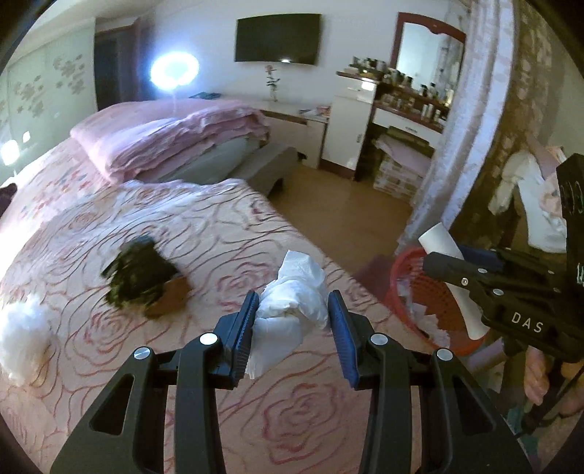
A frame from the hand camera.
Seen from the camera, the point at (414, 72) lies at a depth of 117.5 cm.
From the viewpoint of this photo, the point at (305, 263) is 12.9 cm away.
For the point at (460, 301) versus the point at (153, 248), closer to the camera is the point at (460, 301).
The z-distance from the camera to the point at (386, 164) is 145.4 cm.
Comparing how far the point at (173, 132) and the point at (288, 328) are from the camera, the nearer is the point at (288, 328).
